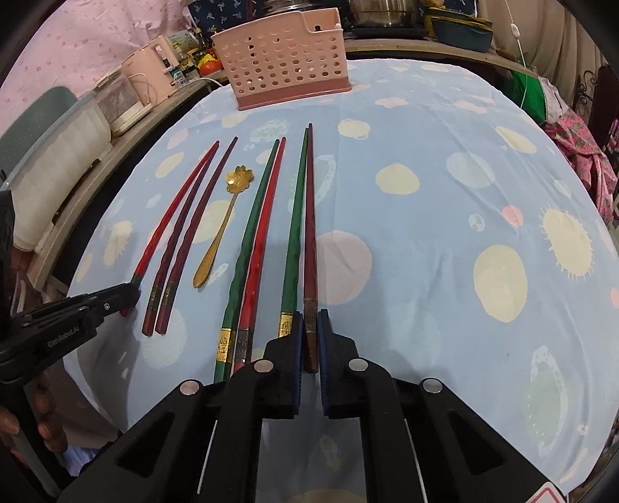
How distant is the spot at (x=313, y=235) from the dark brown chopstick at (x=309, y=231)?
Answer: It comes to 4 millimetres.
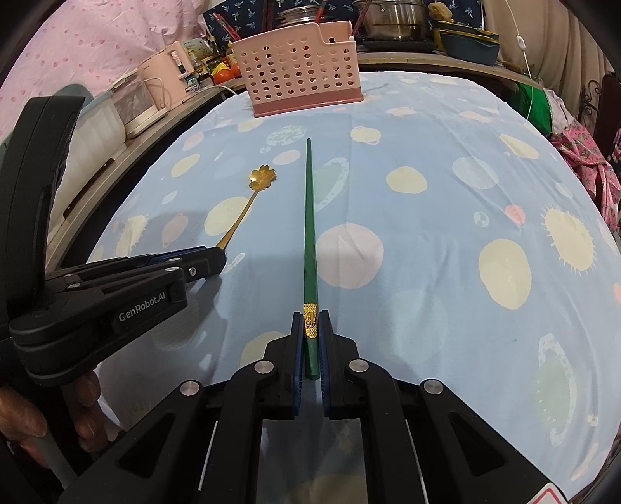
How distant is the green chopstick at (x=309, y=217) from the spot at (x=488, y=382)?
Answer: It comes to 152 millimetres.
